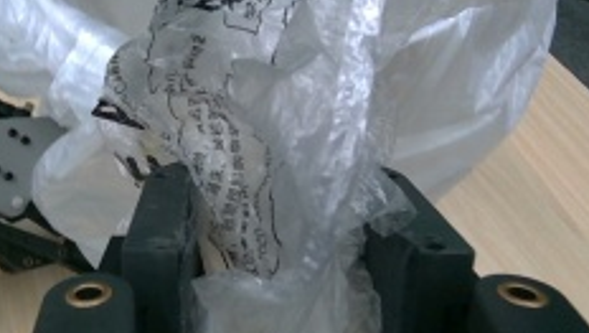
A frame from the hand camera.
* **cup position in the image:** cup not found
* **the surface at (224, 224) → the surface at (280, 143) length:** 17 millimeters
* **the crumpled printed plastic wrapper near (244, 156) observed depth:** 93 millimeters
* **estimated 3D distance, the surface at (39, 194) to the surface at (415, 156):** 155 millimeters
